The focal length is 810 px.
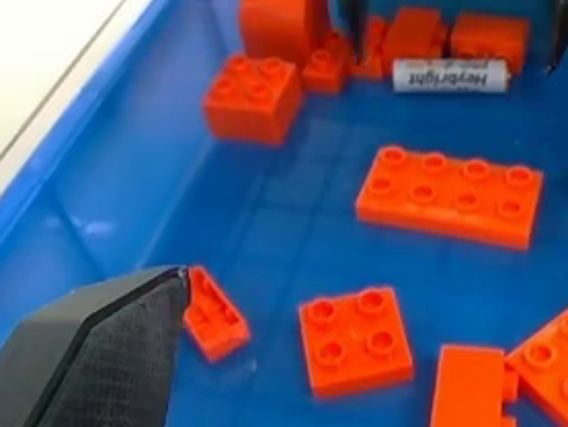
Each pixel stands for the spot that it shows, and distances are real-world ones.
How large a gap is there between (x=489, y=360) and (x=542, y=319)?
0.033m

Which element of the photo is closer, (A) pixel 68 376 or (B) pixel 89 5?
(A) pixel 68 376

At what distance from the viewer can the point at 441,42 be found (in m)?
0.335

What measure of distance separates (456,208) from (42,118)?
19.2 cm

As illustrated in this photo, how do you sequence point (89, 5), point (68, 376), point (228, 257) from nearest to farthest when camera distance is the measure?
point (68, 376) < point (228, 257) < point (89, 5)

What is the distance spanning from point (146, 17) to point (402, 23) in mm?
108

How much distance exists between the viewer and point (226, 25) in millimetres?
338

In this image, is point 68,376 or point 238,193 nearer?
point 68,376

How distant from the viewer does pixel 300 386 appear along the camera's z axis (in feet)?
0.804

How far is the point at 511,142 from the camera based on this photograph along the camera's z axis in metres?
0.302

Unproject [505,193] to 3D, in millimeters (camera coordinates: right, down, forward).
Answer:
(77, -7, 272)

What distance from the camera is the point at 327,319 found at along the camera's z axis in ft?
0.806

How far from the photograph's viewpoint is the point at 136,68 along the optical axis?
0.285 metres

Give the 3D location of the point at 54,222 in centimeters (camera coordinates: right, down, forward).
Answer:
(-6.7, 0.3, 24.9)

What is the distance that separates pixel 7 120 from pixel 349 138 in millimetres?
156

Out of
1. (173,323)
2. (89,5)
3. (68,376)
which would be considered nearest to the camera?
(68,376)

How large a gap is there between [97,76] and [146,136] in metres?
0.029

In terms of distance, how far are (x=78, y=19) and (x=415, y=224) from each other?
23.1 cm

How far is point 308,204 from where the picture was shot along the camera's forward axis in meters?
0.298

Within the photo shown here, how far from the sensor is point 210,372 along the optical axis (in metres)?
0.255

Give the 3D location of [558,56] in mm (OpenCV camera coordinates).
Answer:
(108, -62, 306)

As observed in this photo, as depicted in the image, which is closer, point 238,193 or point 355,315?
point 355,315

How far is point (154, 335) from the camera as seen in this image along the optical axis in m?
0.093
